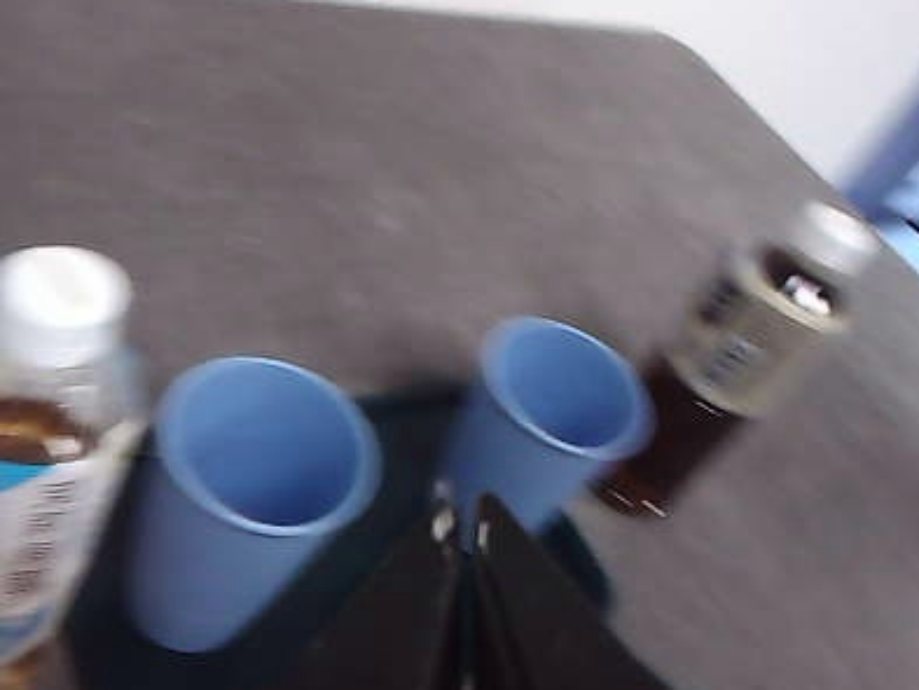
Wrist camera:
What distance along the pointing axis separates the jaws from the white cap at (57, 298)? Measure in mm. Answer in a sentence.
The white cap at (57, 298) lies ahead of the gripper tips, along the gripper axis, by 158 mm.
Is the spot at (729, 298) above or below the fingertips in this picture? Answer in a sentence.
In the picture, the spot at (729, 298) is above the fingertips.
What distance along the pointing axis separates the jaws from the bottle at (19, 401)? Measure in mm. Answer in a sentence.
The bottle at (19, 401) lies ahead of the gripper tips, along the gripper axis, by 152 mm.
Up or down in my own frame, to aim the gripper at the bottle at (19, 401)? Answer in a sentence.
In the end effector's frame, pointing straight at the bottle at (19, 401) requires the gripper to move down.
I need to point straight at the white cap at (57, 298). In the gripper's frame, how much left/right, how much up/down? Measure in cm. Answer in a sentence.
To line the gripper up with the white cap at (57, 298) in its own frame, it should move 11.0 cm left and 3.4 cm down.
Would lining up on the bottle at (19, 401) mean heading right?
No
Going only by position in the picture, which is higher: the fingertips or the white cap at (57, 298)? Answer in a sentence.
In the picture, the white cap at (57, 298) appears higher than the fingertips.
